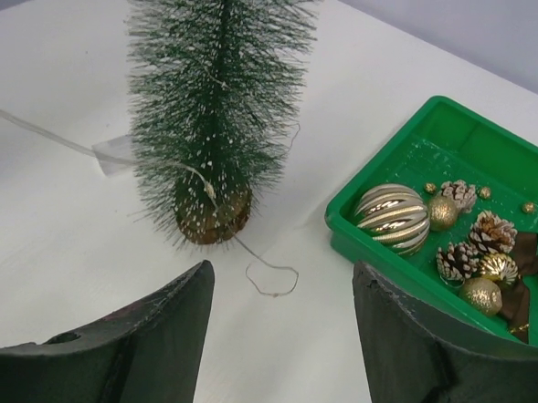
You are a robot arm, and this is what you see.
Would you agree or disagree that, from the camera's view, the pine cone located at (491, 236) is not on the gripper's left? agree
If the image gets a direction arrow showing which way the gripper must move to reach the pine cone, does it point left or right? right
